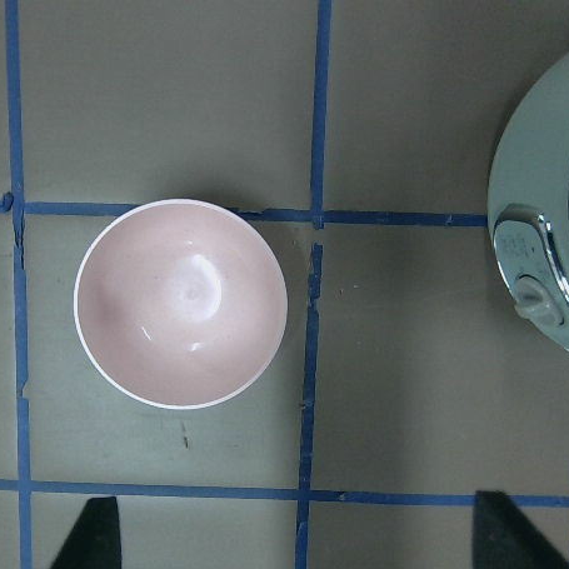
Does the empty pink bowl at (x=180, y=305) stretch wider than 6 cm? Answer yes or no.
Yes.
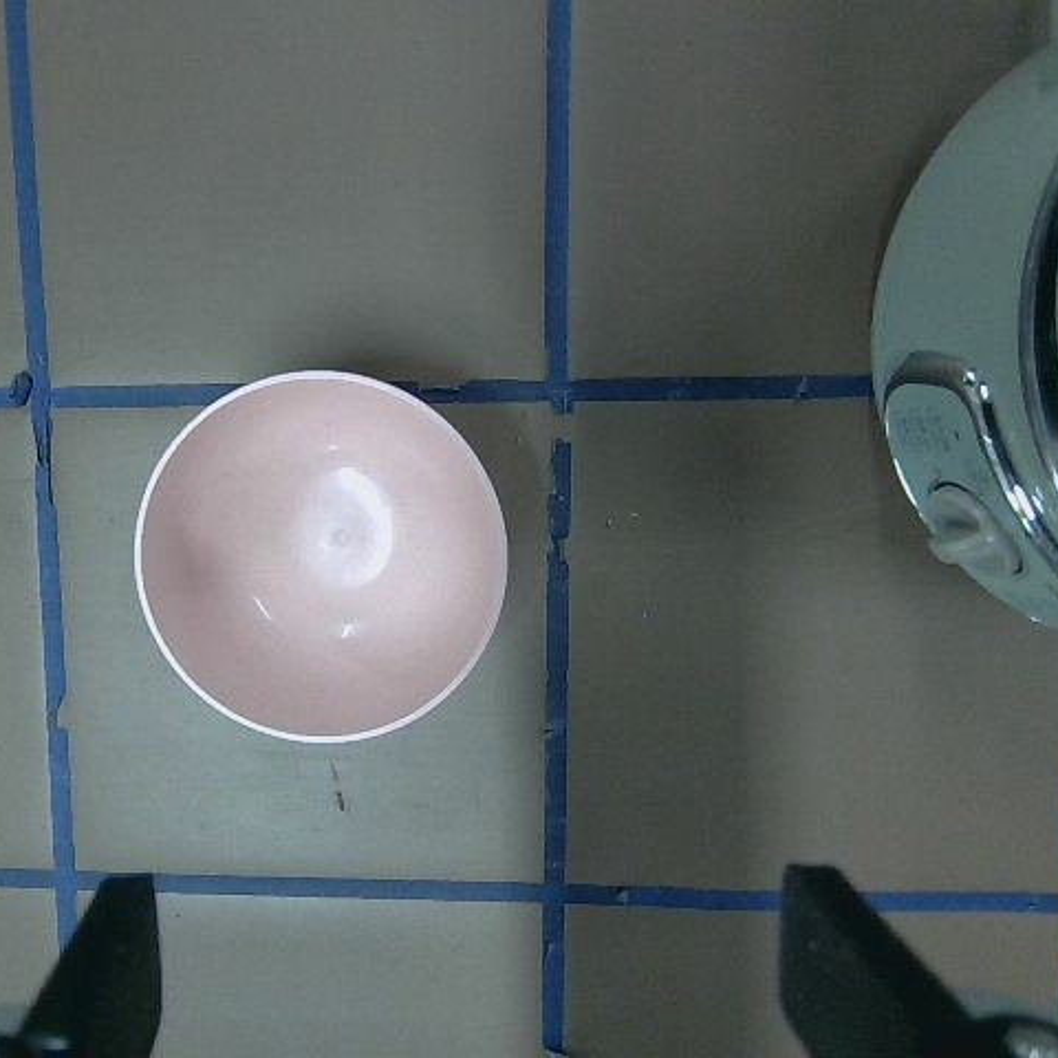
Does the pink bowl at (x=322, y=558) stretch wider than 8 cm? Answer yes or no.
Yes.
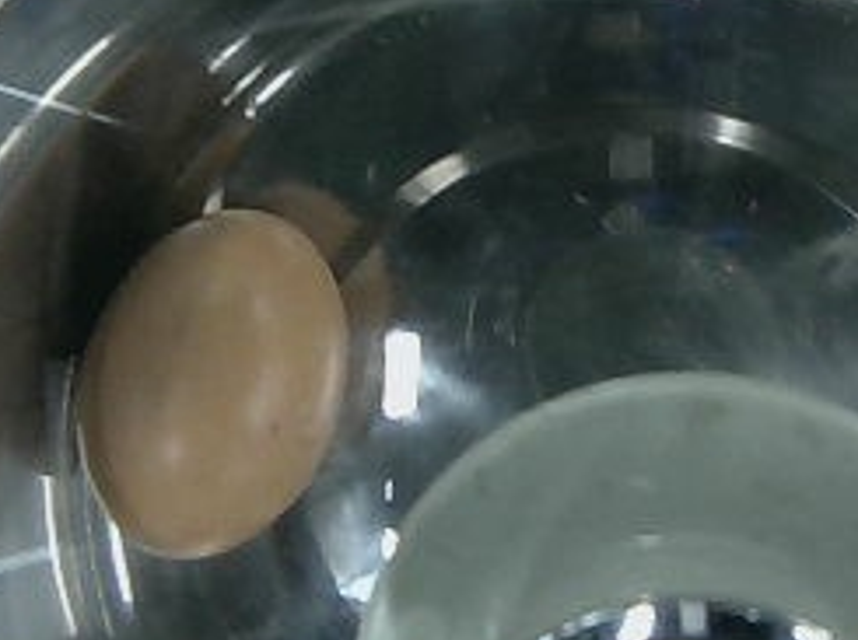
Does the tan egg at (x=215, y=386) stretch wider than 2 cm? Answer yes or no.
Yes.
